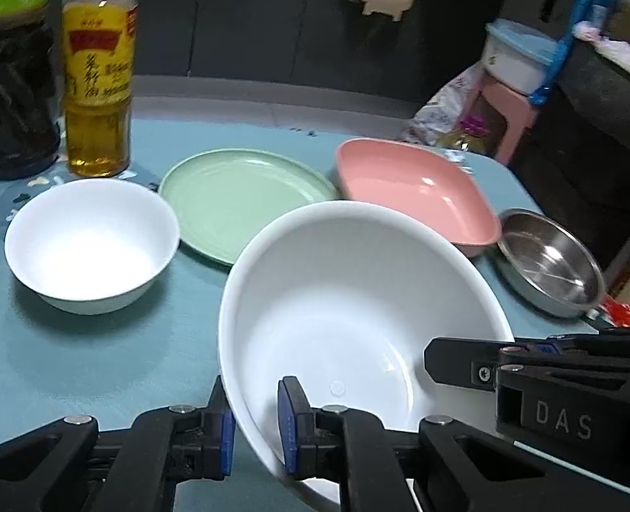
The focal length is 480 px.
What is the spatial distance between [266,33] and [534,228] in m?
1.242

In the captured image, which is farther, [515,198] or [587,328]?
[515,198]

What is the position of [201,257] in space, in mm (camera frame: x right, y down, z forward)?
(-77, 1, 319)

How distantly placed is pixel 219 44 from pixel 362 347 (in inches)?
56.65

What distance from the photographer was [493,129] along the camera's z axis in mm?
1170

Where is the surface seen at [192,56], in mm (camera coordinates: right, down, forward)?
(-374, -644, 1405)

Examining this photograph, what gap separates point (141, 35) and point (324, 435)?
59.11 inches

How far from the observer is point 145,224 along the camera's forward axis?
0.947ft

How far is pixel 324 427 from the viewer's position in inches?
4.34

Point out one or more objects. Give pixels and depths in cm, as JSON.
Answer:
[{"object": "oil bottle", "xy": [97, 60], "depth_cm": 28.8}, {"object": "small white bowl", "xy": [91, 245], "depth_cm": 28.3}, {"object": "green plate", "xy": [246, 201], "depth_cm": 37.0}, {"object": "steel bowl", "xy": [549, 264], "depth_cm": 42.1}, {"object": "large white bowl", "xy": [354, 309], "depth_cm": 19.3}, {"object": "dark sauce bottle", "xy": [7, 60], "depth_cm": 26.8}]

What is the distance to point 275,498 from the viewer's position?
0.701 ft

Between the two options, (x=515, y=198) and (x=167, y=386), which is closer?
(x=167, y=386)

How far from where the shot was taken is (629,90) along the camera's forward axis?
73.6cm

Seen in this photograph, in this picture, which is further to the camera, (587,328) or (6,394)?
(587,328)

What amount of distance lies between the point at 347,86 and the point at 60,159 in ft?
4.567

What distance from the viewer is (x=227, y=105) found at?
154.1cm

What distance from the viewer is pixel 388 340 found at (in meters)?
0.195

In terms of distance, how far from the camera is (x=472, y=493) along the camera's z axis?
2.61 inches
